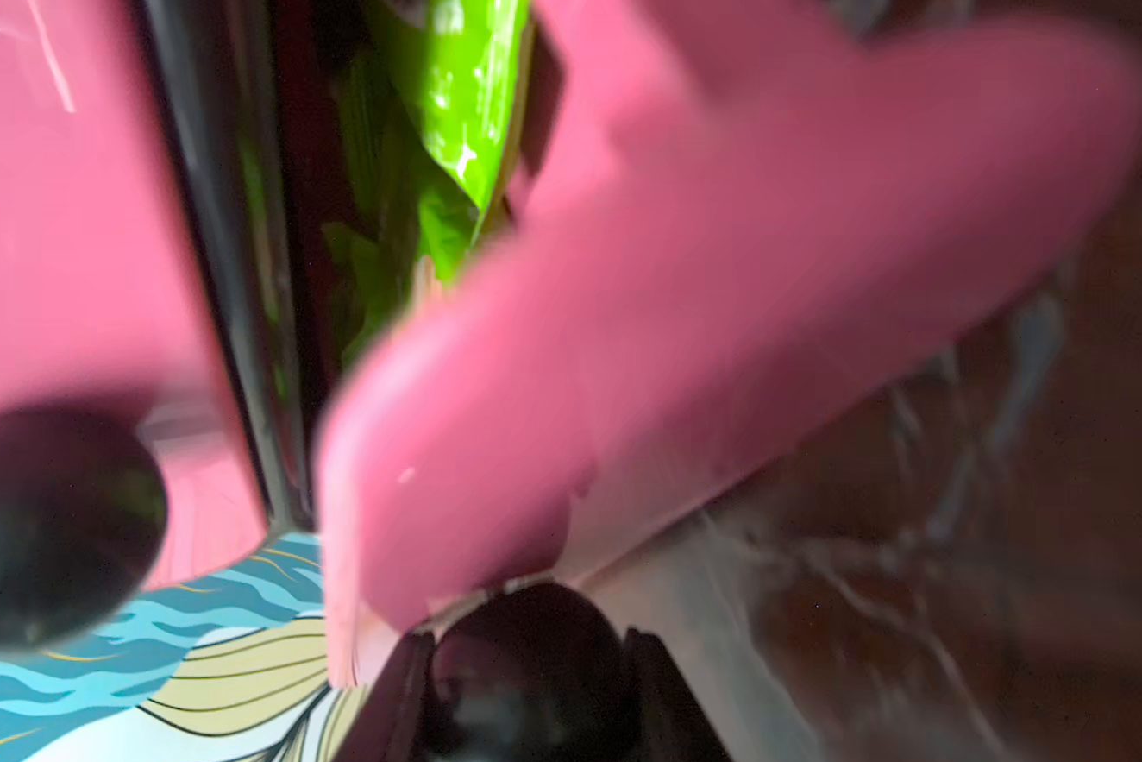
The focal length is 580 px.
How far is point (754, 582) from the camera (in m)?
0.088
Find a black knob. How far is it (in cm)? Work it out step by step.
Position in the image: (530, 707)
Endpoints: (426, 714), (634, 714)
Size in pixels = 634 - 426 = 208 px
Real size ≈ 2.7 cm
Distance = focal length × real size / size in pixels = 580 × 2.7 / 208 = 7.5 cm
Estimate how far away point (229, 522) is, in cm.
14.1
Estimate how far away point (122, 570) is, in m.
0.079
